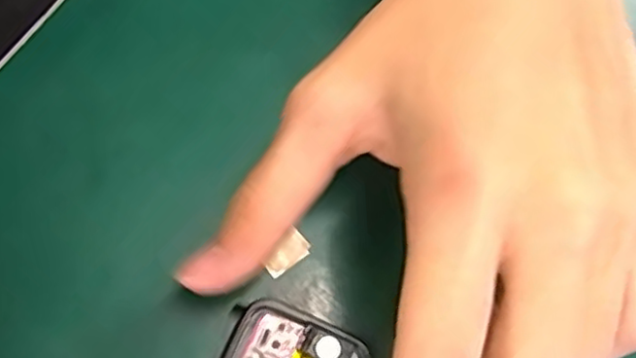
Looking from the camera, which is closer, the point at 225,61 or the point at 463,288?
the point at 463,288

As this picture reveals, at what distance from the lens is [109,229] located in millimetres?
218

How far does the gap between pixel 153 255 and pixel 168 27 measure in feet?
0.292

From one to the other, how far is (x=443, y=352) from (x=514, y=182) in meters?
0.042

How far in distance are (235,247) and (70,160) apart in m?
0.078

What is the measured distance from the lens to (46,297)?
0.690 feet

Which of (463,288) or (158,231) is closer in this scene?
(463,288)

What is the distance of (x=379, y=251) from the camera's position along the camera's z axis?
0.742 feet

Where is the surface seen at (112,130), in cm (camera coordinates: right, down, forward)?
(-7.3, -1.7, 23.1)

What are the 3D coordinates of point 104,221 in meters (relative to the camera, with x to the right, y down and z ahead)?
(-0.073, 0.014, 0.219)

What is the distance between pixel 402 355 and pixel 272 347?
5.8 cm

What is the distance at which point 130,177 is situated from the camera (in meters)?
0.225

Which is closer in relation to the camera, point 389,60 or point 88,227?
point 389,60

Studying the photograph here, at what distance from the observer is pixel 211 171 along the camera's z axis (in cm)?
22.8

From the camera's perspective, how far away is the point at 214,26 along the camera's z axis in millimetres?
251

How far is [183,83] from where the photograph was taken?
0.794 ft

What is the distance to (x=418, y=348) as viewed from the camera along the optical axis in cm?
15.9

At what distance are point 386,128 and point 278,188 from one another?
34mm

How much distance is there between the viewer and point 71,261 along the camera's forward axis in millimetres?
215

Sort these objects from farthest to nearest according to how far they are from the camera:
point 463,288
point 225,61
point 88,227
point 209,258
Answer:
point 225,61 > point 88,227 > point 209,258 > point 463,288

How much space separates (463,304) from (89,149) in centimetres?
14.0

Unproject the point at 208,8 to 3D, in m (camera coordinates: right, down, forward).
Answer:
(-0.042, -0.065, 0.254)

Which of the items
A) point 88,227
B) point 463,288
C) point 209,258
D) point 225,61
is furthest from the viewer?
point 225,61
